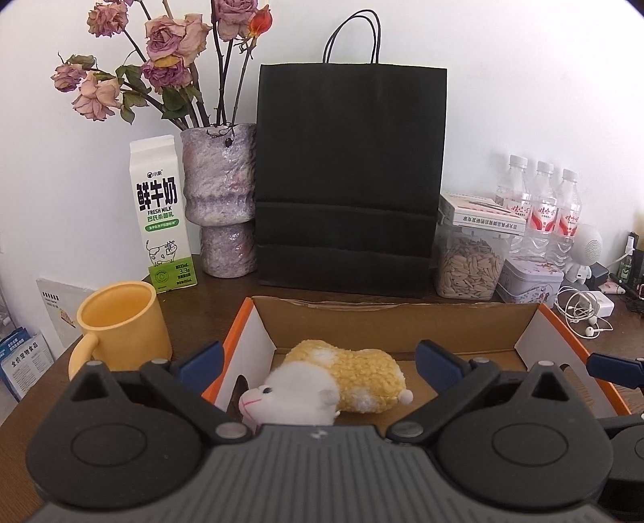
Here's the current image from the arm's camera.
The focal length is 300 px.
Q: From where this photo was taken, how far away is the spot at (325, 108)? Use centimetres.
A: 35.2 cm
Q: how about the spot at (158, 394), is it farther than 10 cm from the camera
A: no
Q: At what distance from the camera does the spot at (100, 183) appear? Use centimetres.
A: 54.7 cm
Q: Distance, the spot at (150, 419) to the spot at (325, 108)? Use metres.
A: 0.387 m
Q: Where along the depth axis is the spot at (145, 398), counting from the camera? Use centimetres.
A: 7.8 cm
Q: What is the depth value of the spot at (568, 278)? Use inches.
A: 17.8 in
